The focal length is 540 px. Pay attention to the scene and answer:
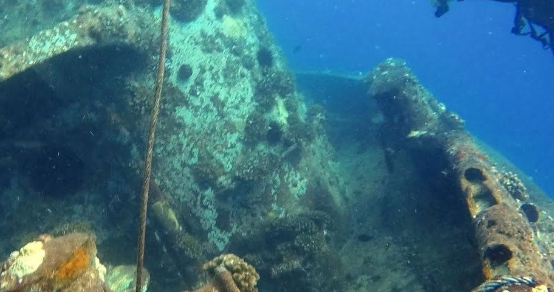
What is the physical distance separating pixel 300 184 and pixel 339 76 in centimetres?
509

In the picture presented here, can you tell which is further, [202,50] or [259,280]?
[202,50]

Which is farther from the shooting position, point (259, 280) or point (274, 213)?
point (274, 213)

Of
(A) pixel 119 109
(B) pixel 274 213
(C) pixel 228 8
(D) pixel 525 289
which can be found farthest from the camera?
(C) pixel 228 8

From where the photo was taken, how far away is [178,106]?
19.8 feet

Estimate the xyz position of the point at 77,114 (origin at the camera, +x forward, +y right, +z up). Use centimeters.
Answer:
(477, -185, 29)

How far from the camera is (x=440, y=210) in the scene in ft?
19.4

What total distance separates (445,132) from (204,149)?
2652 mm

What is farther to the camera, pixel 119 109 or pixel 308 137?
pixel 308 137

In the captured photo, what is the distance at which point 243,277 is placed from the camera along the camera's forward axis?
284 cm

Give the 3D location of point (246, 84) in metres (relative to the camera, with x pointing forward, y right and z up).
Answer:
(6.87, -0.40, 0.78)

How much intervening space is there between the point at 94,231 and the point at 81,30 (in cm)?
190

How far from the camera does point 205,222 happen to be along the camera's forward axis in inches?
225

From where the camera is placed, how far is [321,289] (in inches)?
202

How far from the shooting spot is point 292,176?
661 cm

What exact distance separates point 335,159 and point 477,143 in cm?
190

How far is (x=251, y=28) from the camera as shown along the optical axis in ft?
25.3

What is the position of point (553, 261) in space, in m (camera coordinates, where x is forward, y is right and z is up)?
(4.68, 2.03, -0.85)

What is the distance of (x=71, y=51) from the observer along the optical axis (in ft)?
13.9

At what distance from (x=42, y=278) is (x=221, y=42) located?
5008mm

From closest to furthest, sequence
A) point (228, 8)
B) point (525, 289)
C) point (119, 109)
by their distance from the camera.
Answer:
point (525, 289) → point (119, 109) → point (228, 8)

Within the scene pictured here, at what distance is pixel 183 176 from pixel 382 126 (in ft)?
10.3

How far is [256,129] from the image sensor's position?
6.53m
